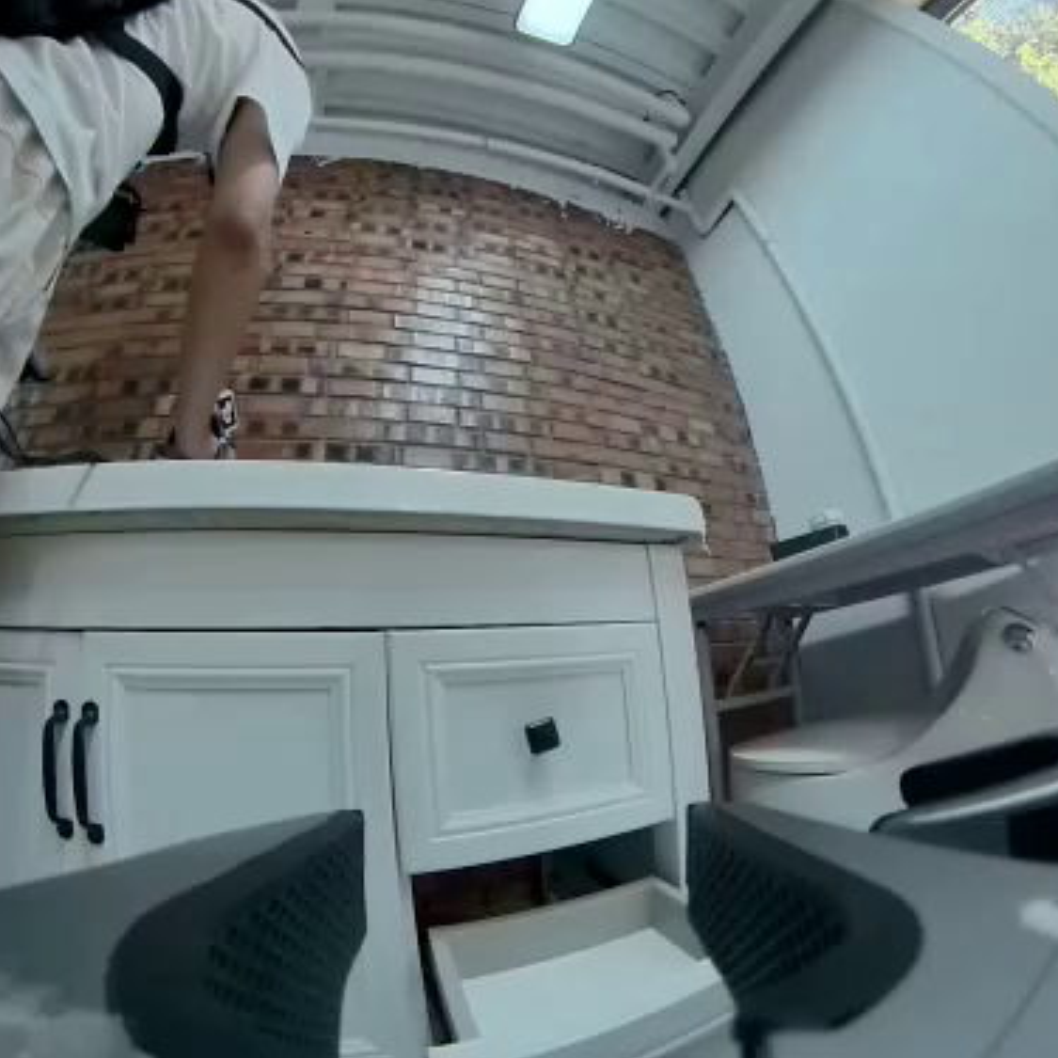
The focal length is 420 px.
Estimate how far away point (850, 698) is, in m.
0.940
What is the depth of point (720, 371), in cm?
135.4
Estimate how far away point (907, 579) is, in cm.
59.0
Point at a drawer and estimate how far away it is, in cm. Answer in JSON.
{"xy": [486, 791], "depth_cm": 37.0}
